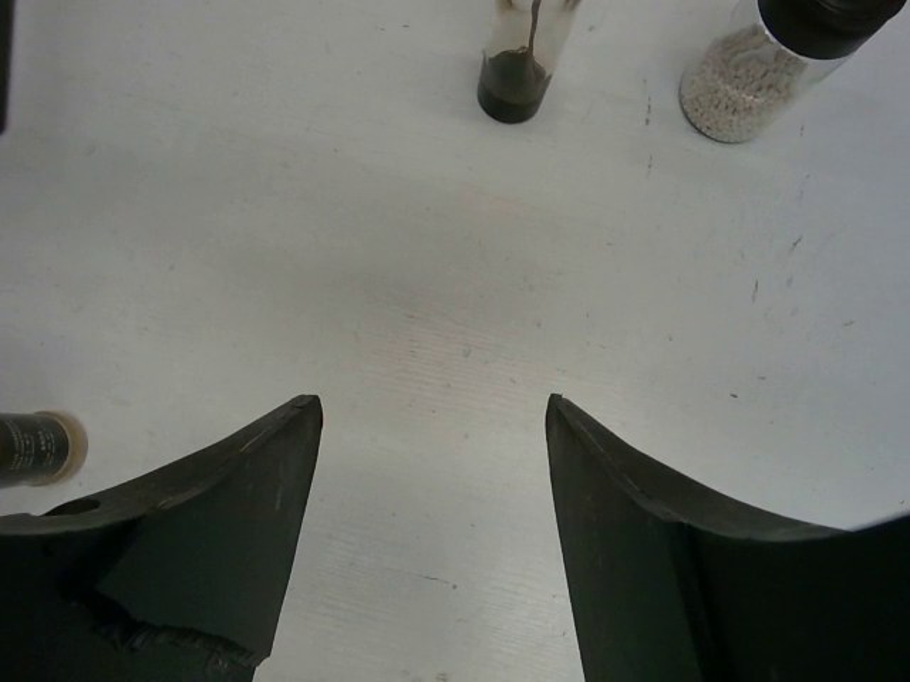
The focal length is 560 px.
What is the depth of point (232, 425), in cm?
31.5
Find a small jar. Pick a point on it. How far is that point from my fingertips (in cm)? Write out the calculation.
Where the fingertips would meet: pixel (431, 411), depth ≈ 14.9 cm
Small jar: pixel (532, 29), depth ≈ 27.4 cm
Ahead = object depth − fingertip depth = 27.4 − 14.9 = 12.5 cm
Right of the fingertips ≈ 4.5 cm
Down from the fingertips ≈ -17.6 cm
Total distance = √(ahead² + right² + down²) = √(12.5² + 4.5² + (-17.6)²) = 22.1 cm
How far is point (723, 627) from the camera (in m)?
0.058
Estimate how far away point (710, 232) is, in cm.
35.2
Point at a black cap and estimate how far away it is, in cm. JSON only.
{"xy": [822, 29], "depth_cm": 26.6}
